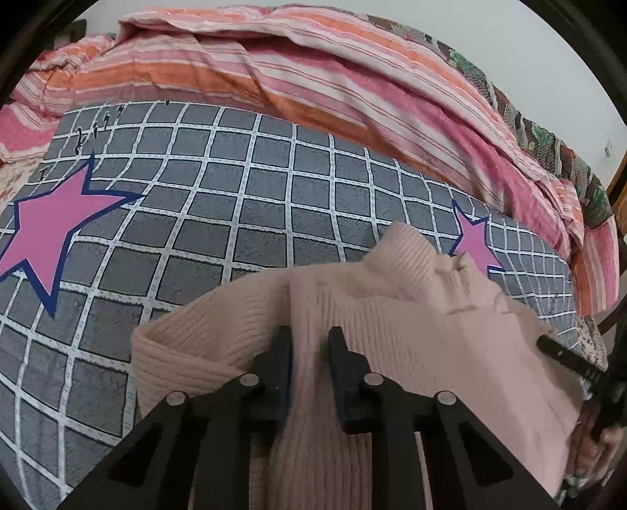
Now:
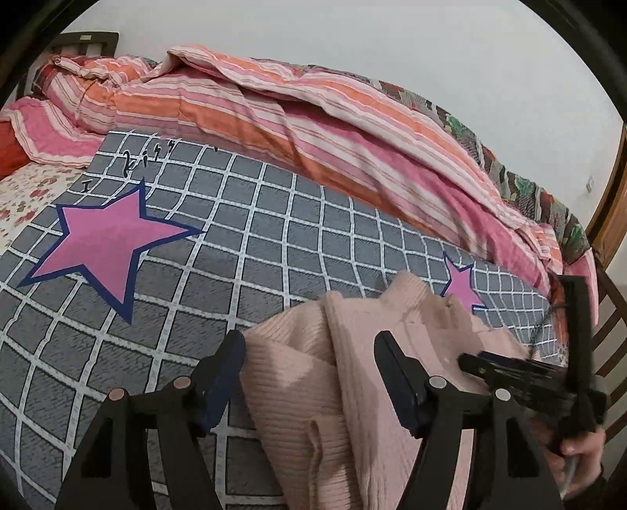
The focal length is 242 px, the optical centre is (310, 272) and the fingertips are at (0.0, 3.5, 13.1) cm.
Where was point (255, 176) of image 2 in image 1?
[209, 123]
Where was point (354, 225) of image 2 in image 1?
[335, 167]
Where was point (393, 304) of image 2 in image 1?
[379, 270]
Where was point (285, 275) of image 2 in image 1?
[232, 237]
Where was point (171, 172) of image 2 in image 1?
[120, 137]
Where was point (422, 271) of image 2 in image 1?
[426, 223]
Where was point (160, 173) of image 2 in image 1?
[109, 142]
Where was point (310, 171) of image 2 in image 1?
[281, 110]
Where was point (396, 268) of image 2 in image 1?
[391, 218]
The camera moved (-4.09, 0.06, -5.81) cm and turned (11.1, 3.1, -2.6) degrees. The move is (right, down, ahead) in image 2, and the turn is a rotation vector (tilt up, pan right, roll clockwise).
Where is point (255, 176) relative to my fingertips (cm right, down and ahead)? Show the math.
In image 1: (209, 123)
Lens distortion: too large to triangulate
Depth ~ 27.7 cm
Right of the camera ~ -6.8 cm
Down from the camera ~ -11.9 cm
Offset = (right, down, depth) - fingertips = (-6.8, -11.9, 27.7) - (0.0, 3.5, 13.1) = (-6.8, -15.4, 14.6) cm
Between the fingers? no
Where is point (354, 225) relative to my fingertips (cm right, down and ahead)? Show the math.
In image 1: (335, 167)
Lens distortion: small
Corrected for the turn = (335, 167) rotated by (-11.1, -3.1, 2.6) degrees = (324, 220)
Shift in x = 324 - 354 = -30 px
Pixels from centre = 324 - 310 = 14 px
Depth = (focal length * move right - pixels from centre * move ahead) / shift = (242 * (-4.09) - 14 * (-5.81)) / (-30) = (-989.78 - (-81.34)) / (-30) = -908.44 / (-30) = 30.3 cm
Right of the camera ~ 5.7 cm
Down from the camera ~ -6.0 cm
Offset = (right, down, depth) - fingertips = (5.7, -6.0, 30.3) - (0.0, 3.5, 13.1) = (5.7, -9.5, 17.2) cm
Between the fingers? no
